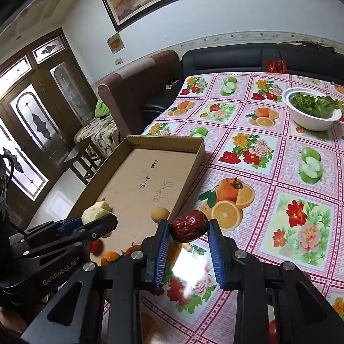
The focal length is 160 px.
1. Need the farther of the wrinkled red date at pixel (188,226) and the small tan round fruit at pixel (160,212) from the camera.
From the camera's viewpoint, the farther of the wrinkled red date at pixel (188,226) and the small tan round fruit at pixel (160,212) is the small tan round fruit.
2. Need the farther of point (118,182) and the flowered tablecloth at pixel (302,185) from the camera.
From the camera's viewpoint, the farther of point (118,182) and the flowered tablecloth at pixel (302,185) is point (118,182).
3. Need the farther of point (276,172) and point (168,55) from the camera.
From the camera's viewpoint, the farther of point (276,172) and point (168,55) is point (168,55).
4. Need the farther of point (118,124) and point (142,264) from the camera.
From the camera's viewpoint, the farther of point (118,124) and point (142,264) is point (118,124).
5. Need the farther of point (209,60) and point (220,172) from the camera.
From the camera's viewpoint, the farther of point (209,60) and point (220,172) is point (209,60).
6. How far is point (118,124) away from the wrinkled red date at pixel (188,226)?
Between point (118,124) and the wrinkled red date at pixel (188,226), the distance is 1.49 meters.
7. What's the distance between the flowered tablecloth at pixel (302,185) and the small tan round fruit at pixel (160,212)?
As the crow flies, the flowered tablecloth at pixel (302,185) to the small tan round fruit at pixel (160,212) is 0.23 meters.
